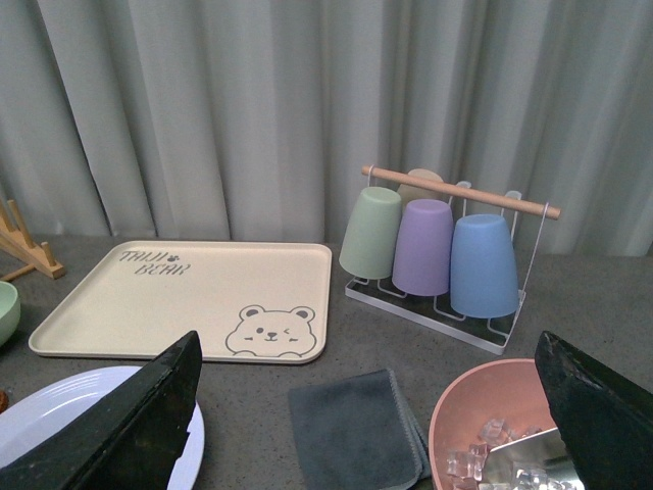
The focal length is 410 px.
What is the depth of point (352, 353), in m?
0.505
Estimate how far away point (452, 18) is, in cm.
56.3
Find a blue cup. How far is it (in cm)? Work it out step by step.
Location: (484, 291)
Edge pixels: (484, 214), (484, 317)
Apparent span = 317 - 214 = 103 px
Physical span: about 11.7 cm
Distance = focal length * physical span / apparent span = 410 * 11.7 / 103 = 46.6 cm
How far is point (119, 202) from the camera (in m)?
0.727
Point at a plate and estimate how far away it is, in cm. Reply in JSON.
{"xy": [39, 415], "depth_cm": 40.3}
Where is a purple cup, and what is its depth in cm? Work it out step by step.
Location: (422, 250)
Edge pixels: (419, 295), (426, 200)
Apparent span = sqrt((426 - 419)^2 + (295 - 200)^2) = 95 px
Physical span: about 11.8 cm
Distance = focal length * physical span / apparent span = 410 * 11.8 / 95 = 50.9 cm
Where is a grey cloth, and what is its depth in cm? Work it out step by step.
Location: (359, 436)
Edge pixels: (297, 449), (418, 424)
Apparent span = sqrt((418 - 297)^2 + (449 - 424)^2) = 124 px
Physical span: about 12.1 cm
Distance = focal length * physical span / apparent span = 410 * 12.1 / 124 = 40.0 cm
